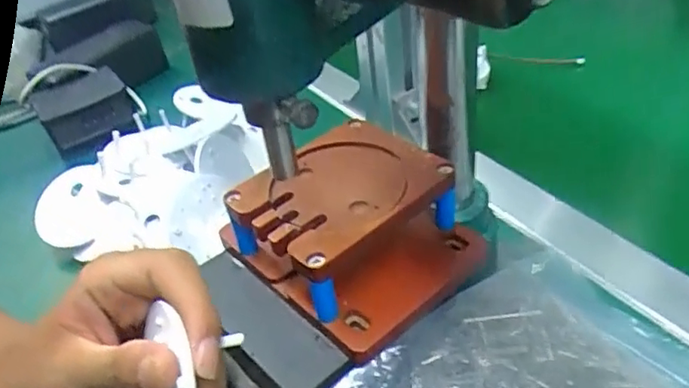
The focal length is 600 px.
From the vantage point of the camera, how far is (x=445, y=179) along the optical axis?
26.8 cm

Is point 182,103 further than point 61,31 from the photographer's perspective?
No

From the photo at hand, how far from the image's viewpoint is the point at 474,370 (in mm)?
281

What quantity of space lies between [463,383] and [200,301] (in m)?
0.14

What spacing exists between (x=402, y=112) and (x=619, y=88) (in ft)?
0.84

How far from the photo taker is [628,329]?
0.31m

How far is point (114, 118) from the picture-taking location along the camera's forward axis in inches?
20.05

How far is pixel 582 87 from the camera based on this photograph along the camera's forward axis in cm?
55.4

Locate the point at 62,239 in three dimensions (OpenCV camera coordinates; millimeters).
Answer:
(-193, 31, 411)

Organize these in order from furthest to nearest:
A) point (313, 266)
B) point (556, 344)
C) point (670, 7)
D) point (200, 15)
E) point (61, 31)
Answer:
point (61, 31) → point (670, 7) → point (556, 344) → point (313, 266) → point (200, 15)

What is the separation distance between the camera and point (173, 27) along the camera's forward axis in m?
0.58

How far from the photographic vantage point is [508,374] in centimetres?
27.4

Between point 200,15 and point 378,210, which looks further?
point 378,210

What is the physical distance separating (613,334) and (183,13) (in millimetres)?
249

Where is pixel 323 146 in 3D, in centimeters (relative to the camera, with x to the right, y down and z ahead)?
(-1.1, -2.3, 29.7)

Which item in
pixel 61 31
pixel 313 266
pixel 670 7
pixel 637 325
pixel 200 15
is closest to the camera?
pixel 200 15

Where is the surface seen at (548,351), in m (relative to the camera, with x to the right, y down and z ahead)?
(0.095, 0.073, 0.280)

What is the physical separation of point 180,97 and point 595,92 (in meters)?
0.38

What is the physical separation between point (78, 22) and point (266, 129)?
0.55 m

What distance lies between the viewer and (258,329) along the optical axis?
27.1cm

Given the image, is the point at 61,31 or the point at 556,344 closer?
the point at 556,344

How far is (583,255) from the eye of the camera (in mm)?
360

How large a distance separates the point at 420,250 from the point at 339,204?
5.0 centimetres
